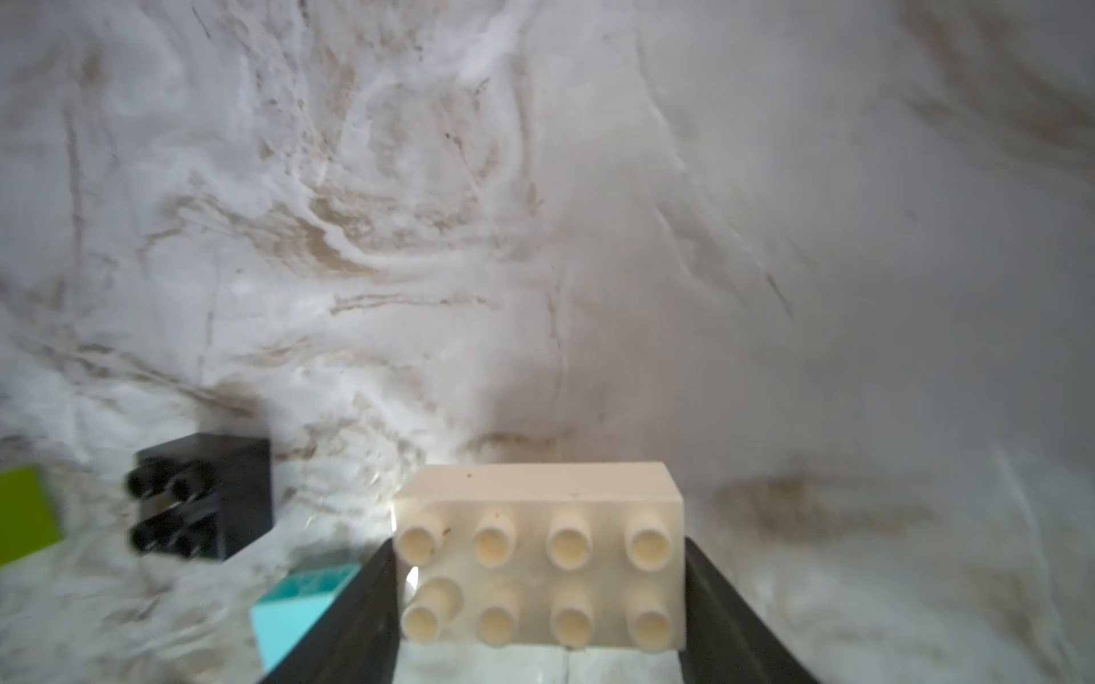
Report the longest visible dimension of the white brick at (536, 492).
Answer:
2.4 in
What's the depth to the white brick at (536, 492)?
Answer:
3.3 in
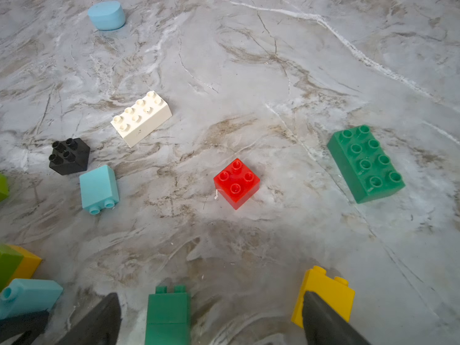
What's the depth to the tabletop at (240, 64)?
Answer:
11.2 in
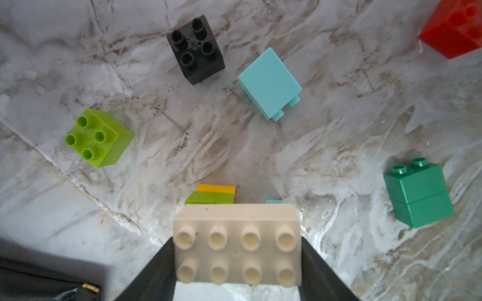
What's the depth to the lime brick at (100, 138)?
Answer:
5.0 in
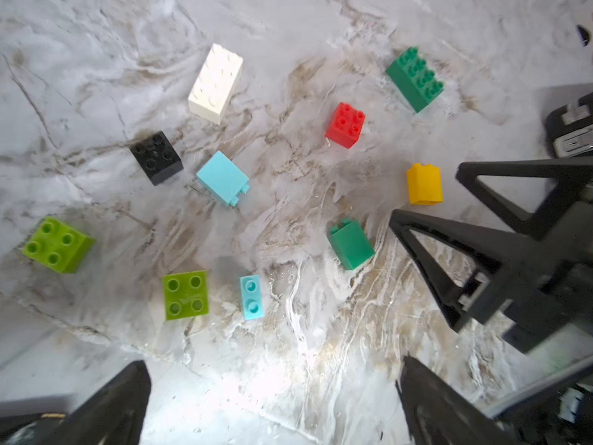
What's the depth to the thin light blue brick at (252, 296)?
Answer:
8.0 in
